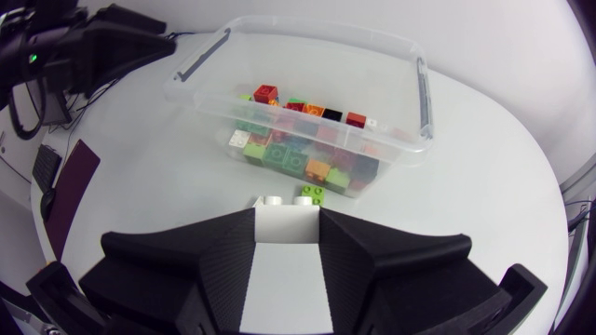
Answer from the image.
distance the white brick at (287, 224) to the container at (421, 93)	18.8 centimeters
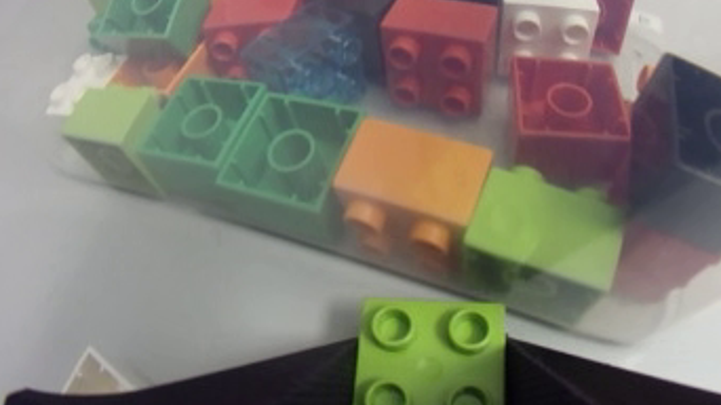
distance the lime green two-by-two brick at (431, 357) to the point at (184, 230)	9.0 centimeters
